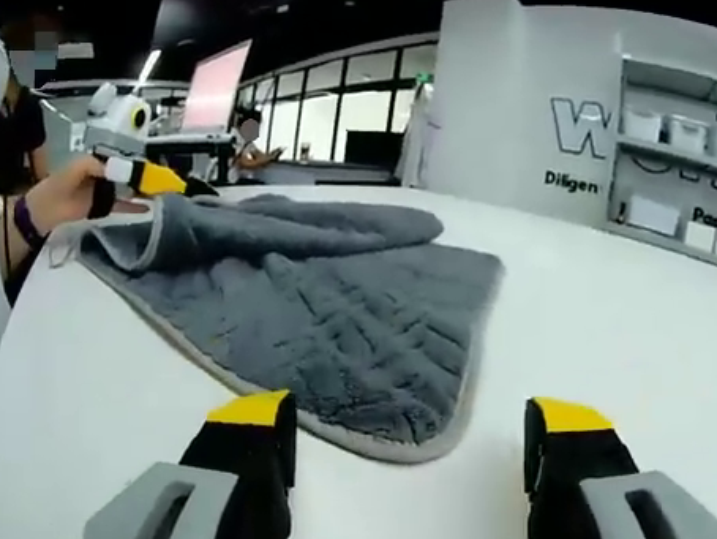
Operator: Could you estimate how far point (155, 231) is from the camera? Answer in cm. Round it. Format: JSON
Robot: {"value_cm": 22}
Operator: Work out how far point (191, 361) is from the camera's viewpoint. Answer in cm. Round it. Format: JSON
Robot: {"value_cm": 15}
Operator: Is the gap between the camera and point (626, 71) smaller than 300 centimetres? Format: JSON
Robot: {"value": true}
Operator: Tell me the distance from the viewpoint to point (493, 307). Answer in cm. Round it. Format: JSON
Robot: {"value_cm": 25}
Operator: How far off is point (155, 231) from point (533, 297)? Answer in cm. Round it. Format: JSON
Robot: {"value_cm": 32}
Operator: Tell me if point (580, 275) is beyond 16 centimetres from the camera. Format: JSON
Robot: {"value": true}
